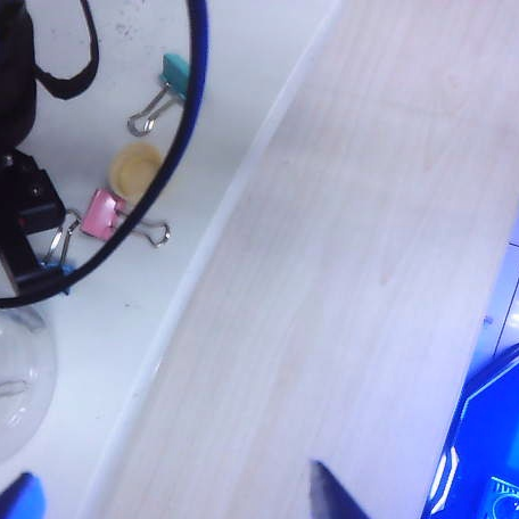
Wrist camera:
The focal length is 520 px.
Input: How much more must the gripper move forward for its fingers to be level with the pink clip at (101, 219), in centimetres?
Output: About 20.0 centimetres
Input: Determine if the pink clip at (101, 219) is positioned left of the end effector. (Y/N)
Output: Y
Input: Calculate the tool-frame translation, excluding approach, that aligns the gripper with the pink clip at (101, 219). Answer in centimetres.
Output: 6.0 centimetres left / 3.2 centimetres down
